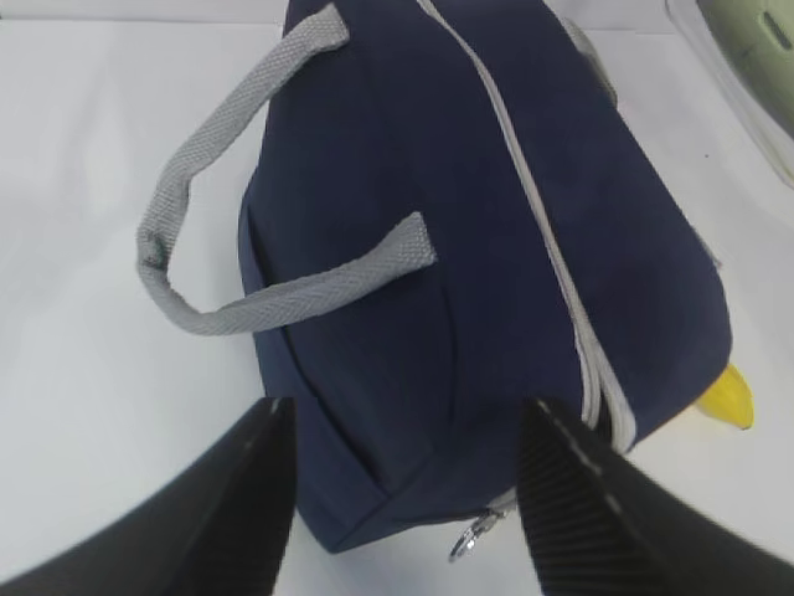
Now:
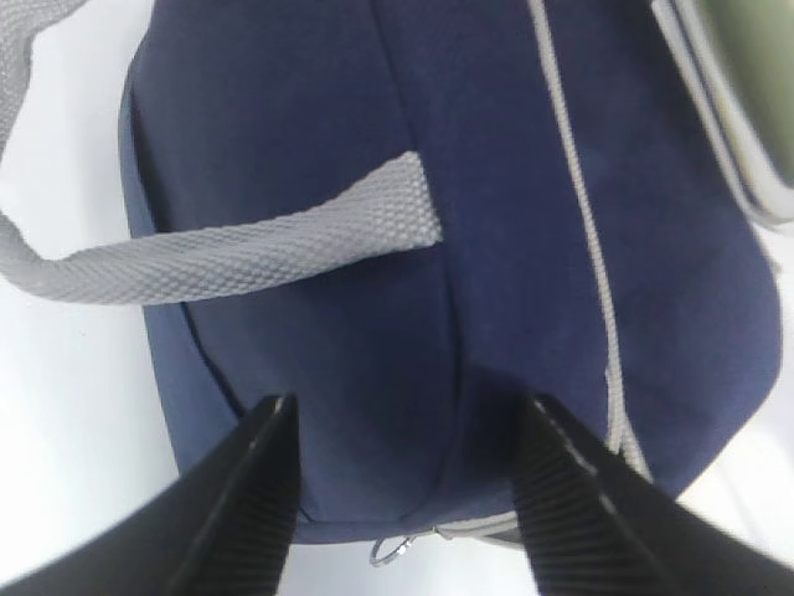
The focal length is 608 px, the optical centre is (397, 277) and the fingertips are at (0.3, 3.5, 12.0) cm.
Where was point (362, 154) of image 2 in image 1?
[387, 218]
